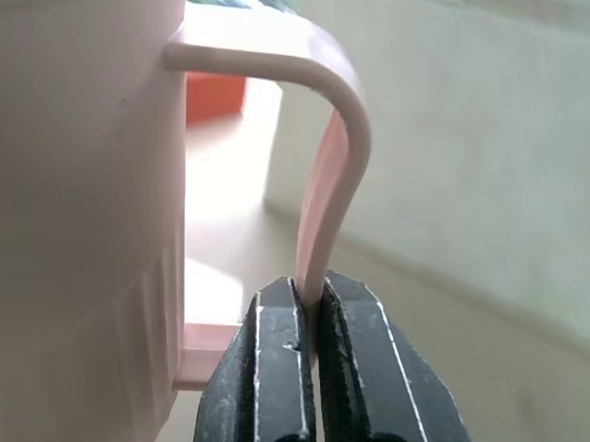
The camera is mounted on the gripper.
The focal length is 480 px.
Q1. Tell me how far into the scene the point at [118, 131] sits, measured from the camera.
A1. 6.6 centimeters.

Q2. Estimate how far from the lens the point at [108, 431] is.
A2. 9.2 centimeters.

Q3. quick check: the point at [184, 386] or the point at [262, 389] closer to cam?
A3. The point at [262, 389].

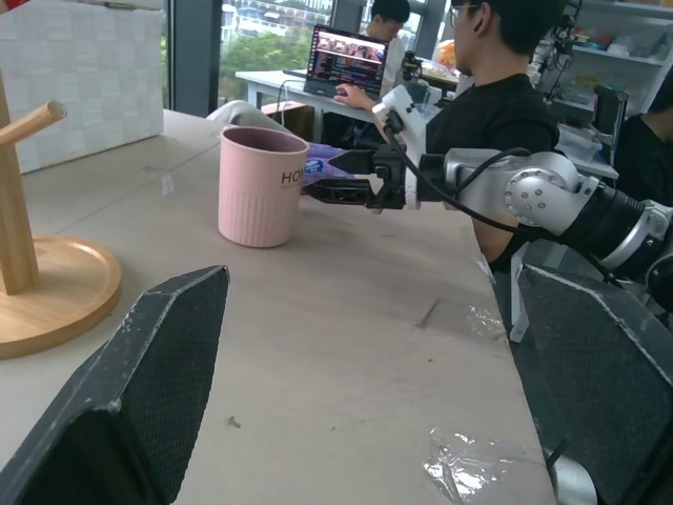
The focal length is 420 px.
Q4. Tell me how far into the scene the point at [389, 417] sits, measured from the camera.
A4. 25.1 centimeters.

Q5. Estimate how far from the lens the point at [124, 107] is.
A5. 52.5 centimeters.

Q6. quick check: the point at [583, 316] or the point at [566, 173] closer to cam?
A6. The point at [583, 316].

